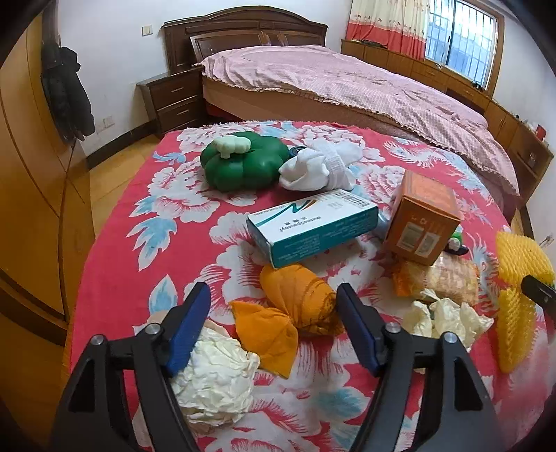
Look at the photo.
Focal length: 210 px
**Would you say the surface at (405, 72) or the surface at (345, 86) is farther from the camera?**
surface at (405, 72)

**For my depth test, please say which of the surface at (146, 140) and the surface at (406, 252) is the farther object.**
surface at (146, 140)

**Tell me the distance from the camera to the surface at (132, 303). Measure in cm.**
12.9

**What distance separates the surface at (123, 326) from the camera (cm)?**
11.7

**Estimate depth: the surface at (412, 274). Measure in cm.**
12.5

